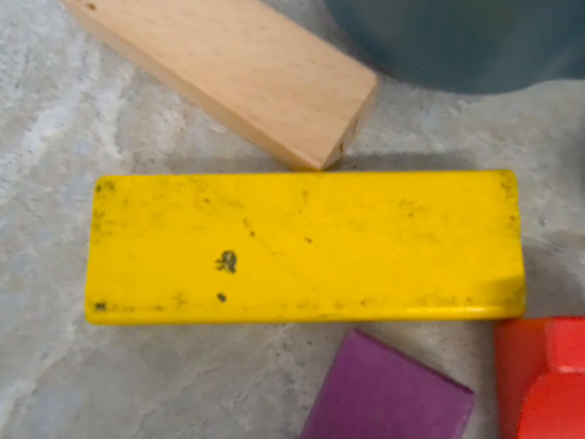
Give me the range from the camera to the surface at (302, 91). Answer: Approximately 104 mm
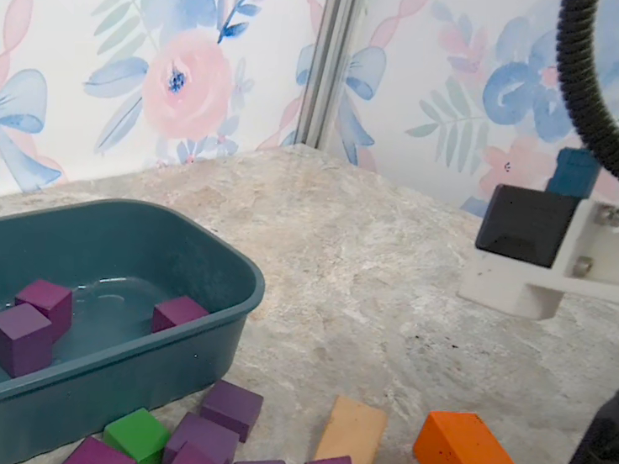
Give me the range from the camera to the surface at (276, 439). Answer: Approximately 335 mm
